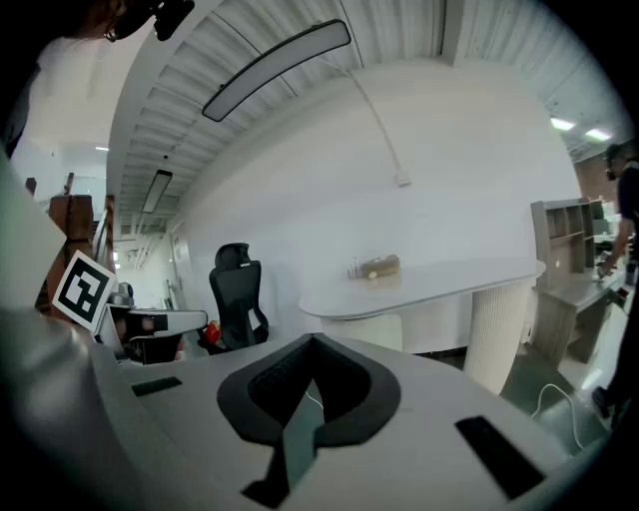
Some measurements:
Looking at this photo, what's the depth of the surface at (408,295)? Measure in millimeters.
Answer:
455 mm
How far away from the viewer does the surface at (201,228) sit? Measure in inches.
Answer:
77.9 in
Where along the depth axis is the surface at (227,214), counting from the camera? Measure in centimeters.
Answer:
163.0 cm
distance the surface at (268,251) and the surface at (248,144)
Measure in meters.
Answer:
1.312 m
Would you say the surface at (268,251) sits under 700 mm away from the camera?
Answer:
No
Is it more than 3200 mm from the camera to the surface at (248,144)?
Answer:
No
